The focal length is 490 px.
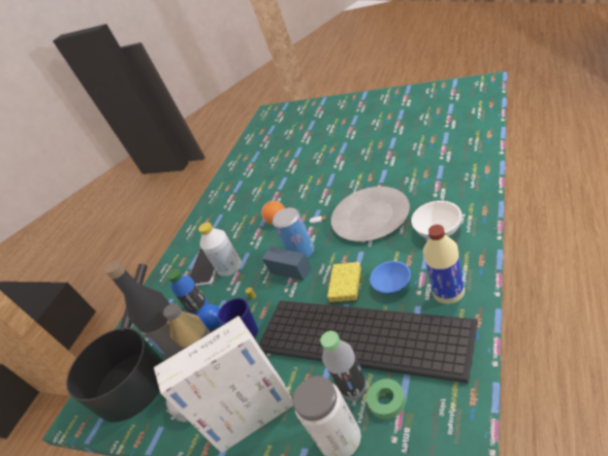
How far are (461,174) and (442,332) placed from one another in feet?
1.627

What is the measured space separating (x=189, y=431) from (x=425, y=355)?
0.475 m

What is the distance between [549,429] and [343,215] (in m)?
1.019

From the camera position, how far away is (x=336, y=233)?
4.060 ft

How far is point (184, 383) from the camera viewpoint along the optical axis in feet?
2.547

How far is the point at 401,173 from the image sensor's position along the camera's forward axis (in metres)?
1.330

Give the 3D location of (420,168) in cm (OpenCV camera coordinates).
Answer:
(31.8, -16.1, 131.8)

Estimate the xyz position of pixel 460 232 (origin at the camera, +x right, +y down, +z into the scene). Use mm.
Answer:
(358, 11, 1100)

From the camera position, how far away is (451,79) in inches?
63.40

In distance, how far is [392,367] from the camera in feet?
2.933

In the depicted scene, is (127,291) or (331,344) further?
(127,291)

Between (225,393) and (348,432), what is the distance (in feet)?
0.698

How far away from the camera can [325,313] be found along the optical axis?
1.038 m

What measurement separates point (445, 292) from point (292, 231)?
37.8 cm

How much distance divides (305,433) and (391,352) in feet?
0.701

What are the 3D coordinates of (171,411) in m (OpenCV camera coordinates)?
(-0.253, 0.353, 0.964)

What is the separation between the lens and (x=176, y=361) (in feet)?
2.635

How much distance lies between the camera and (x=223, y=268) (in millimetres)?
1238

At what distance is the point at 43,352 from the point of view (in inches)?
81.02
